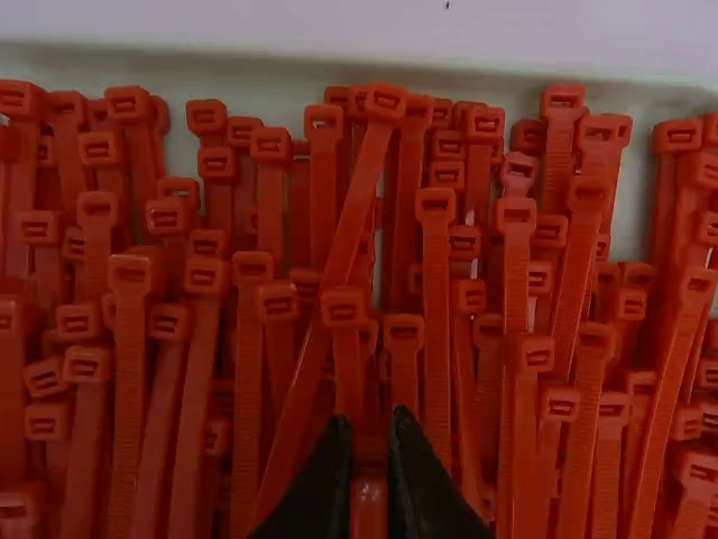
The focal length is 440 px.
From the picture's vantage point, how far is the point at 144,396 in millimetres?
97

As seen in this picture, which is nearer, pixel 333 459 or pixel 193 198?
pixel 333 459

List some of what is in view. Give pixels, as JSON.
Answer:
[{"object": "tie heads", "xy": [343, 307]}]

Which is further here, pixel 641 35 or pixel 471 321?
pixel 641 35

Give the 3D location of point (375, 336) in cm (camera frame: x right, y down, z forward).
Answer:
(0.1, 1.4, 9.8)

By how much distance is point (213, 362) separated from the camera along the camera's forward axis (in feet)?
0.324

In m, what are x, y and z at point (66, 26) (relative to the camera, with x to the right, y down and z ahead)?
(-0.077, -0.063, 0.111)

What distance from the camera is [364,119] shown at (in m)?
0.104

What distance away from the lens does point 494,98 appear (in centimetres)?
11.5

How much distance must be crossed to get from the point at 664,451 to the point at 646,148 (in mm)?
79

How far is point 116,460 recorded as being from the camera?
0.316 ft

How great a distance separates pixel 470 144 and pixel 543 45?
4.2cm

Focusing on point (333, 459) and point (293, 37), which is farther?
point (293, 37)

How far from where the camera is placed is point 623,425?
105 mm

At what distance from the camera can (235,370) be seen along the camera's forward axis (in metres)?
0.099

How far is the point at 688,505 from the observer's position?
0.342ft

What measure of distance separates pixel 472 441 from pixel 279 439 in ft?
0.147
